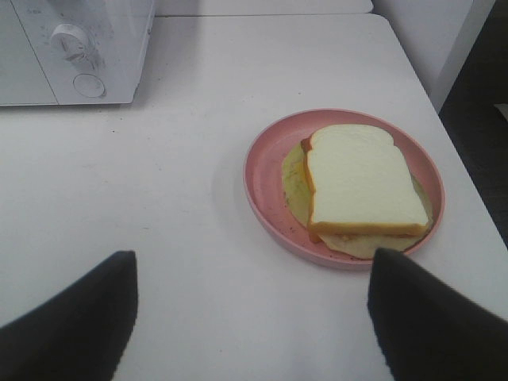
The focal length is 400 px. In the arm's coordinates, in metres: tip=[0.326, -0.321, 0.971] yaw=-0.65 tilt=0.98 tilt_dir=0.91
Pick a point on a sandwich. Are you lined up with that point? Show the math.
Sandwich: pixel (360, 181)
Spot straight below the gripper: below the picture
Error right in the picture ~ 0.112 m
Error up in the picture ~ 0.170 m
Picture right, in the arm's axes = (cos(yaw), sin(yaw)) = (cos(-0.65), sin(-0.65)) = (0.796, -0.605)
Picture up, in the arm's axes = (-sin(yaw), cos(yaw)) = (0.605, 0.796)
Move = error right * picture right + error up * picture up = 0.112 * (0.796, -0.605) + 0.170 * (0.605, 0.796) = (0.192, 0.068) m
Target = tip + move = (0.326, -0.321) + (0.192, 0.068) = (0.518, -0.253) m
Length of the move = sqrt(0.192**2 + 0.068**2) = 0.204 m
Lined up (within 0.02 m)? 0.204 >= 0.02, so no
